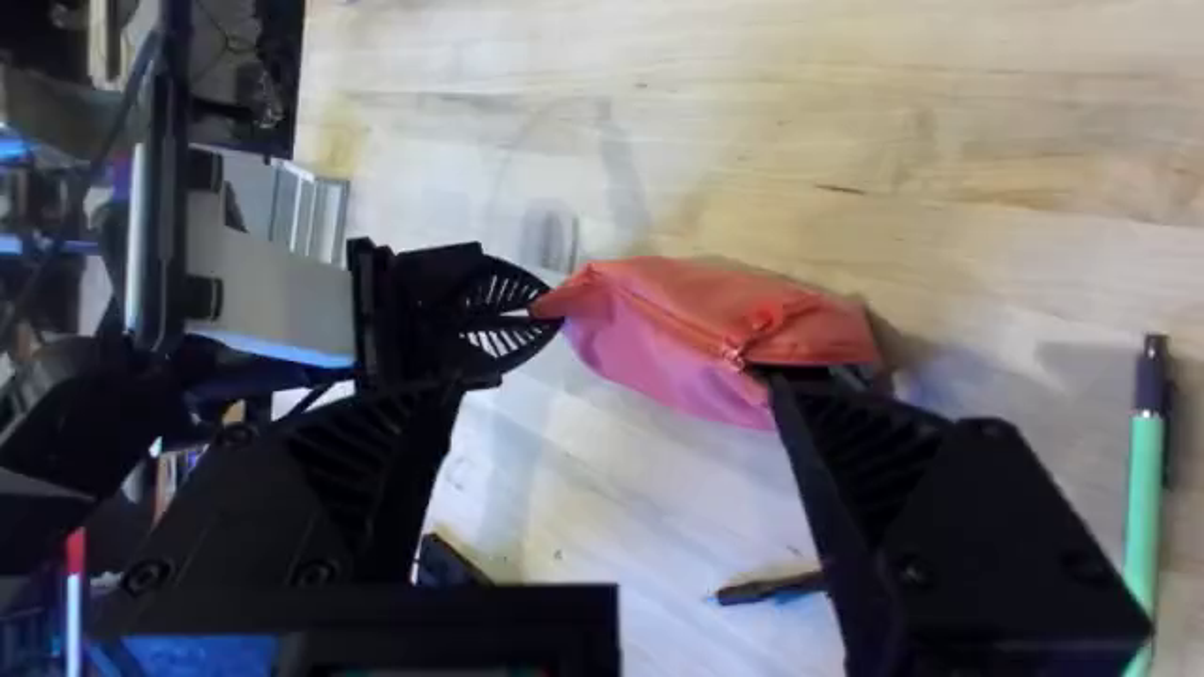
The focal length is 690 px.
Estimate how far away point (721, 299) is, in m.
0.358
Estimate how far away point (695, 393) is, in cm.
38.7
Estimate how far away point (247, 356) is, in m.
0.417
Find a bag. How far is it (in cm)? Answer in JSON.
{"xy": [706, 339], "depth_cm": 34.5}
